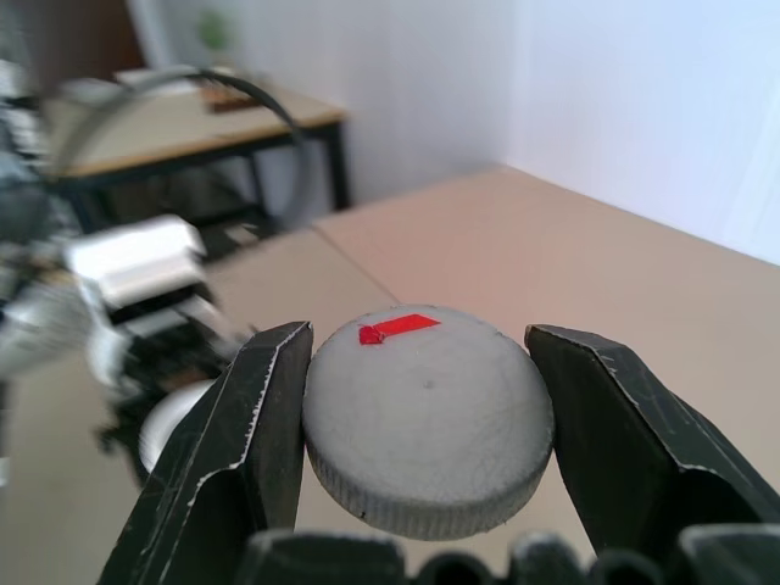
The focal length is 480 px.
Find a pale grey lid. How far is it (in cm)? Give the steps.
Position in the image: (429, 423)
Endpoints: (304, 422), (552, 422)
Span in the image = 552 − 304 = 248 px
Real span ≈ 4.3 cm
Distance = focal length × real span ÷ span in the image = 480 × 4.3 ÷ 248 = 8.3 cm
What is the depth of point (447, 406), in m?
0.08
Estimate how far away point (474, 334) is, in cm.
10.0
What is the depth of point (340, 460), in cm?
7.6
